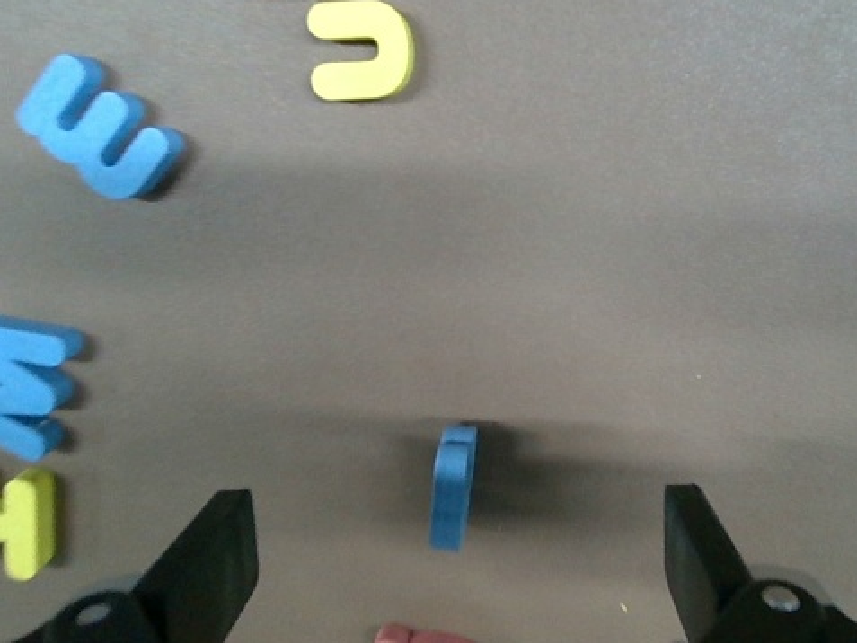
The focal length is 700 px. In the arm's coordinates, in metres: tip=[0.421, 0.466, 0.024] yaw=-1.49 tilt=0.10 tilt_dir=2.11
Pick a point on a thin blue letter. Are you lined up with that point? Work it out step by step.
Thin blue letter: pixel (455, 482)
Going straight down, the gripper lands at: (466, 480)
Gap right in the picture ~ -0.003 m
Gap up in the picture ~ -0.001 m
Picture right, in the arm's axes = (cos(yaw), sin(yaw)) = (cos(-1.49), sin(-1.49)) = (0.081, -0.997)
Picture up, in the arm's axes = (-sin(yaw), cos(yaw)) = (0.997, 0.081)
Move = gap right * picture right + gap up * picture up = -0.003 * (0.081, -0.997) + (-0.001) * (0.997, 0.081) = (-0.001, 0.003) m
Goal = tip + move = (0.421, 0.466) + (-0.001, 0.003) = (0.420, 0.469) m
Length of the move = sqrt((-0.001)**2 + 0.003**2) = 0.003 m
Lined up (within 0.02 m)? 0.003 < 0.02, so yes
